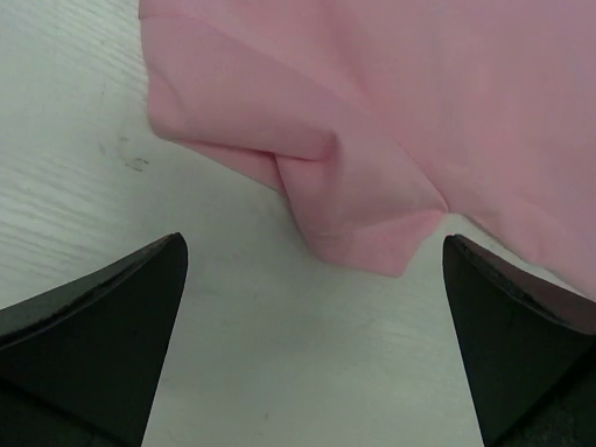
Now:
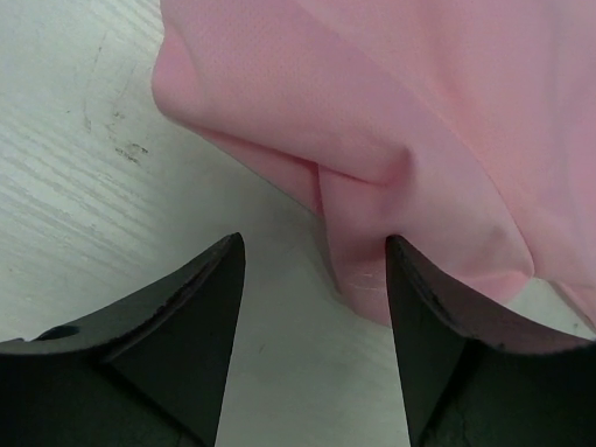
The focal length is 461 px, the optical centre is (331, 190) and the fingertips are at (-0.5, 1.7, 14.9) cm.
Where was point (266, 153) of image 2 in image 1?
[236, 151]
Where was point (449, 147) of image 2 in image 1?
[364, 131]
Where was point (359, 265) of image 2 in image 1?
[318, 224]
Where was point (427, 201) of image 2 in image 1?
[355, 167]
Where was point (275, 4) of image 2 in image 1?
[226, 48]
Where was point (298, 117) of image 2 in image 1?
[255, 124]
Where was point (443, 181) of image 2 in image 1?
[364, 154]
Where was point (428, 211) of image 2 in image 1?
[357, 175]
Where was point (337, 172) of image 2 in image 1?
[289, 156]
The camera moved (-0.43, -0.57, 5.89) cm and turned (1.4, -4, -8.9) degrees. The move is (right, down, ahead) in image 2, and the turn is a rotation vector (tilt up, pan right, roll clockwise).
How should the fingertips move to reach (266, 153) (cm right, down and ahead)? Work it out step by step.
Same point in image 1: (236, 151)
Lens distortion: small
Corrected for the turn = (236, 151) rotated by (-1.4, 4, 8.9) degrees = (275, 151)
Disparity in x = 275 - 266 = 9 px, too small to triangulate
Depth by eye ≈ 15.1 cm
Right of the camera = (x - centre x) × depth / focal length = (266 - 331) × 15.1 / 461 = -2.1 cm
Down from the camera = (y - centre y) × depth / focal length = (153 - 190) × 15.1 / 461 = -1.2 cm
From the fingertips = (right, down, depth) - fingertips = (-2.1, -1.2, 15.1) - (-0.5, 1.7, 14.9) = (-1.6, -2.9, 0.2) cm
Is that point where the fingertips would close? no
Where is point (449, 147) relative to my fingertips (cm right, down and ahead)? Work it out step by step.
Same point in image 1: (364, 131)
Lens distortion: small
Corrected for the turn = (364, 131) rotated by (-1.4, 4, 8.9) degrees = (404, 150)
Disparity in x = 404 - 449 = -45 px
Pixels from centre = 404 - 331 = 73 px
Depth = (focal length × move right - pixels from centre × move ahead) / disparity = (461 × (-0.43) - 73 × 5.89) / (-45) = (-198.23 - 429.97) / (-45) = -628.2 / (-45) = 14.0 cm
Right of the camera = (x - centre x) × depth / focal length = (449 - 331) × 14.0 / 461 = 3.6 cm
Down from the camera = (y - centre y) × depth / focal length = (147 - 190) × 14.0 / 461 = -1.3 cm
From the fingertips = (right, down, depth) - fingertips = (3.6, -1.3, 14.0) - (-0.5, 1.7, 14.9) = (4.1, -3.0, -0.9) cm
Is that point where the fingertips would close? no
